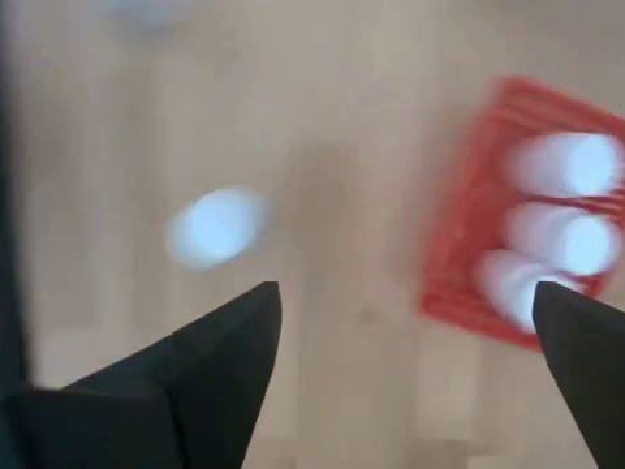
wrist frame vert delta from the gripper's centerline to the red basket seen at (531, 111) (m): up: 0.03
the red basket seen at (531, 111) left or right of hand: right
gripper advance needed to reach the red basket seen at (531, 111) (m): 0.22
